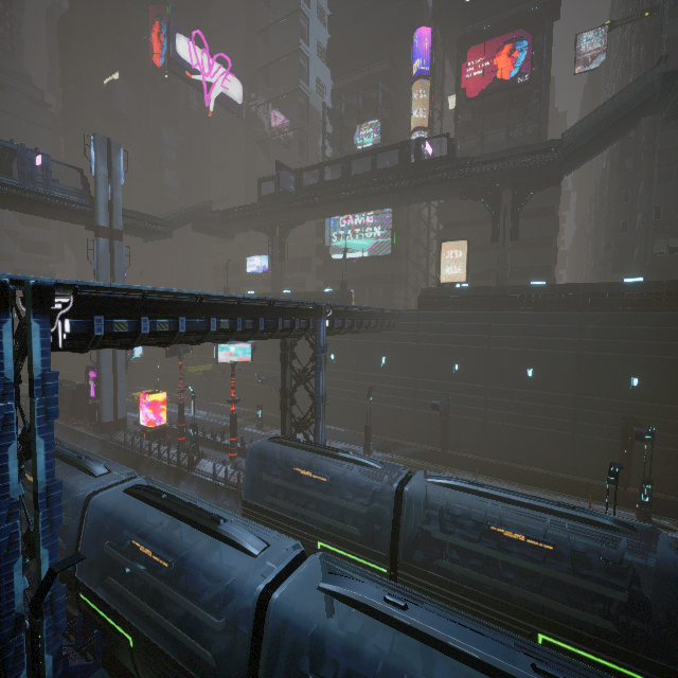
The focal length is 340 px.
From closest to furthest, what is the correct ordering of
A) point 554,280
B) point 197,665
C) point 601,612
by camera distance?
point 197,665, point 601,612, point 554,280

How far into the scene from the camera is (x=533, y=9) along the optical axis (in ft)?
109

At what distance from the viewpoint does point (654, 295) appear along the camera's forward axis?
73.9ft

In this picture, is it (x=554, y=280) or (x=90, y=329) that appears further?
(x=554, y=280)

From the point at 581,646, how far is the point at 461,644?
7055 mm

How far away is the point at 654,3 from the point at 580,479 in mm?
42329

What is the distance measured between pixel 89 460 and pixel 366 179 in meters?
30.6

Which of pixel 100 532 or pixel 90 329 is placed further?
pixel 100 532

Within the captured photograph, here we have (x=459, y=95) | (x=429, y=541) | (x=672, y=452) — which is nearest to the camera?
(x=429, y=541)

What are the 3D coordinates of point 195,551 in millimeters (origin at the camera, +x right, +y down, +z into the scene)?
(-4836, 7157, 11422)

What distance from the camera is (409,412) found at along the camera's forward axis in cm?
3094

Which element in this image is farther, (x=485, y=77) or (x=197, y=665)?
(x=485, y=77)

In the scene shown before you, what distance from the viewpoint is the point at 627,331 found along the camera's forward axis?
2289cm

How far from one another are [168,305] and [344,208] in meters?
29.3

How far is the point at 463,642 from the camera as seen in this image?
6.34m

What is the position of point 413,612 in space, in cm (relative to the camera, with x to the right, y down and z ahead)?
(153, 562, 696)

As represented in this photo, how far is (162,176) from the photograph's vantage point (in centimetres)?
6638

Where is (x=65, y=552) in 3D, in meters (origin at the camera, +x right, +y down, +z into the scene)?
(-11.25, 8.77, 13.93)

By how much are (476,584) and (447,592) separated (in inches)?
45.8

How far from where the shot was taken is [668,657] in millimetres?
9664

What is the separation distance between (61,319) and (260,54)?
67556 millimetres

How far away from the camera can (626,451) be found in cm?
2261

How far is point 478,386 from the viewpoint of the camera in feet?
91.4
